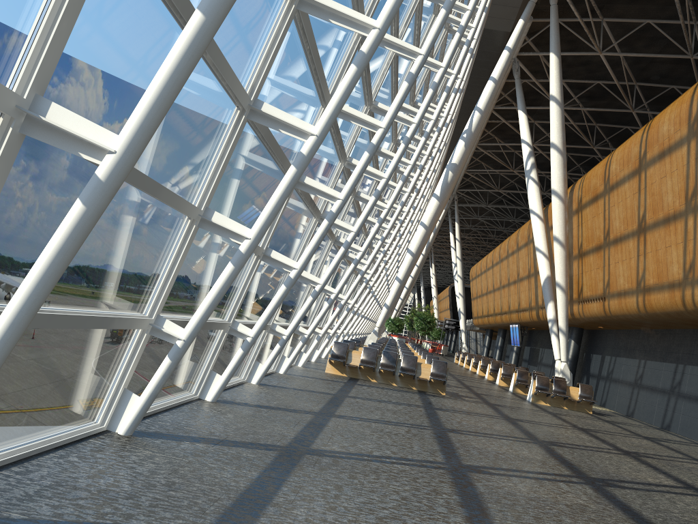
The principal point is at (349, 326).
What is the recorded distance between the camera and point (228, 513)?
161 inches

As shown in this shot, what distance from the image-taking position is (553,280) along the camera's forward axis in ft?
83.3

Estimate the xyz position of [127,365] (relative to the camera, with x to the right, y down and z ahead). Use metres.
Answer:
(-2.10, 0.36, 5.70)

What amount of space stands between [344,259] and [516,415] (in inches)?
260

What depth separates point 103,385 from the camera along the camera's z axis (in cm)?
543

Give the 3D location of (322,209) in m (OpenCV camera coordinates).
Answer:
(-0.48, -2.16, 11.01)

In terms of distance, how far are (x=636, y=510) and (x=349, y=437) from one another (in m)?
3.35

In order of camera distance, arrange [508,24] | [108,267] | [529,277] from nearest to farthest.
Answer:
1. [108,267]
2. [508,24]
3. [529,277]

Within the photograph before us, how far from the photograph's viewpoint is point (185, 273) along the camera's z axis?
20.1 feet

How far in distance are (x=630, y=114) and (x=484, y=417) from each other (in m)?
34.0

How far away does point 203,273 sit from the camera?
261 inches

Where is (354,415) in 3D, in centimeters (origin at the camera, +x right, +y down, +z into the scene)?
(8, 139, 944)

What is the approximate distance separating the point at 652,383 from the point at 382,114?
44.4ft

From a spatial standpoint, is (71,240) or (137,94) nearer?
(71,240)

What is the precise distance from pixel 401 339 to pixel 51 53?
173ft

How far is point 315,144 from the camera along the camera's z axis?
5536 millimetres

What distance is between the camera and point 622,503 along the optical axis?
262 inches

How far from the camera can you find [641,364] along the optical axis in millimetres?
20280

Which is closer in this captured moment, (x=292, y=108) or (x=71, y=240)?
(x=71, y=240)

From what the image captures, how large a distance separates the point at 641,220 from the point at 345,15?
43.9 ft

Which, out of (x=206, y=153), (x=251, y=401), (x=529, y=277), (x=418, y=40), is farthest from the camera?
(x=529, y=277)

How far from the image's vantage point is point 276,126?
561 cm

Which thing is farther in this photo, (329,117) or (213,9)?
(329,117)
